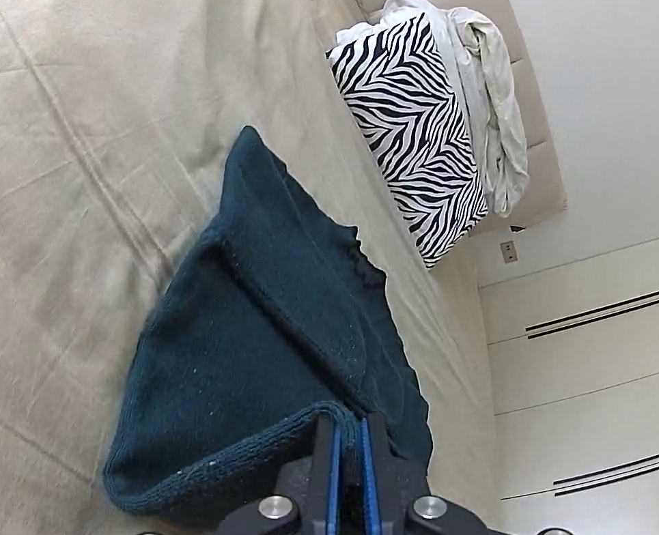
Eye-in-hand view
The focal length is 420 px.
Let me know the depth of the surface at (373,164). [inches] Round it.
Depth: 35 in.
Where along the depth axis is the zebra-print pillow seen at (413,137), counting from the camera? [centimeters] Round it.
92 cm from the camera.
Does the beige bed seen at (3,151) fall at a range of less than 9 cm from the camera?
no
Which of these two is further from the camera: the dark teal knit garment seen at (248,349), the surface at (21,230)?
The dark teal knit garment seen at (248,349) lies farther out.
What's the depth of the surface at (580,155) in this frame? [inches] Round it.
That's 81 in.
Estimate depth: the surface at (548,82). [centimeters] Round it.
About 184 cm.
